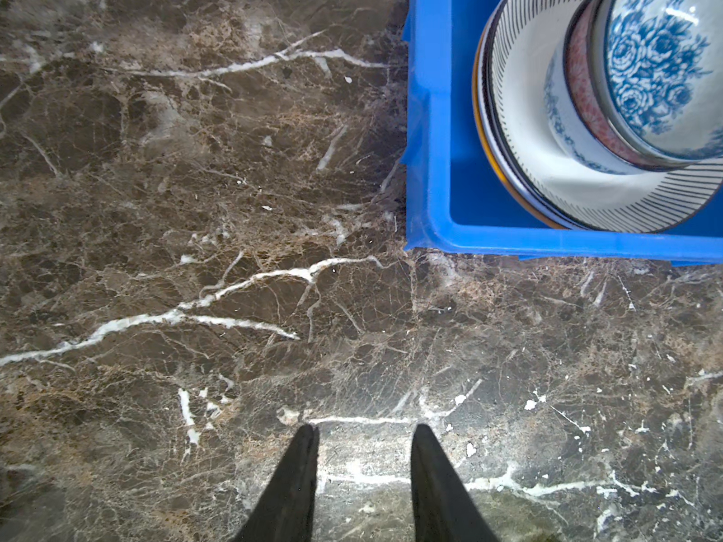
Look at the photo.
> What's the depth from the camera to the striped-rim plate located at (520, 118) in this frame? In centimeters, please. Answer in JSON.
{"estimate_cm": 23.1}
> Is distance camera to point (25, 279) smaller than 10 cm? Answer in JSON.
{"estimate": false}
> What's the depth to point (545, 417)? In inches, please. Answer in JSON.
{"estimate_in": 10.2}
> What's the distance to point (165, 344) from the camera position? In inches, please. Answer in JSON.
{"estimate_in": 8.8}
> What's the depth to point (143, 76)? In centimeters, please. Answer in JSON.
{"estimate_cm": 23.2}
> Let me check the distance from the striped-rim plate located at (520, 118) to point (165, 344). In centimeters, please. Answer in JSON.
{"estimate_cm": 31.0}
